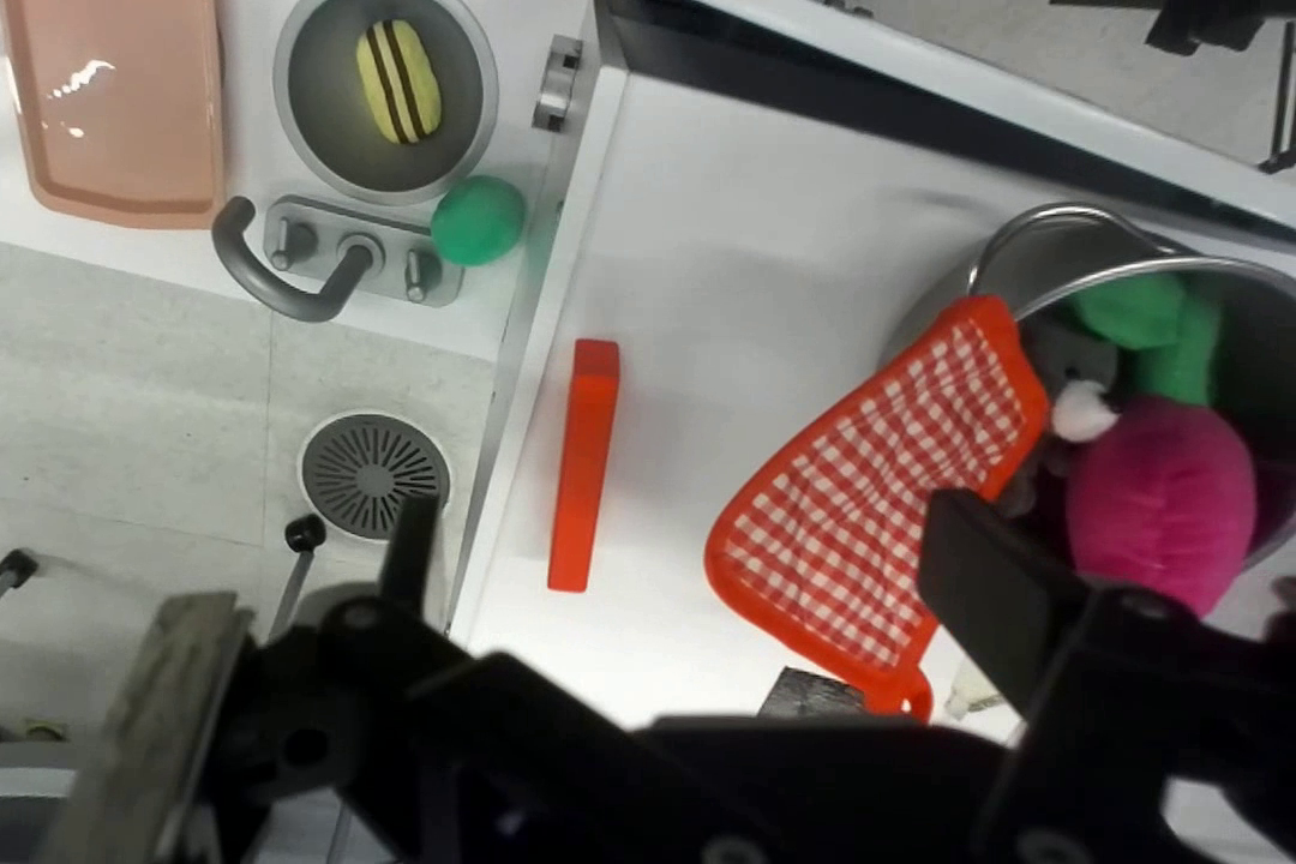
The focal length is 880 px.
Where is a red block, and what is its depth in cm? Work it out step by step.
Location: (585, 468)
Edges: (569, 592), (600, 340)
Span in pixels = sqrt((600 - 569)^2 + (592 - 340)^2) = 254 px
True span ≈ 9.4 cm
Depth = focal length * true span / span in pixels = 880 * 9.4 / 254 = 32.6 cm
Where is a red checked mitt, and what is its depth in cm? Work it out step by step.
Location: (875, 480)
Edges: (805, 657), (948, 308)
Span in pixels = sqrt((948 - 805)^2 + (657 - 308)^2) = 377 px
True span ≈ 10.3 cm
Depth = focal length * true span / span in pixels = 880 * 10.3 / 377 = 24.0 cm
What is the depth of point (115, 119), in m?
0.645
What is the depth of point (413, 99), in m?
0.650
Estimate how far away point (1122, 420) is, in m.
0.267
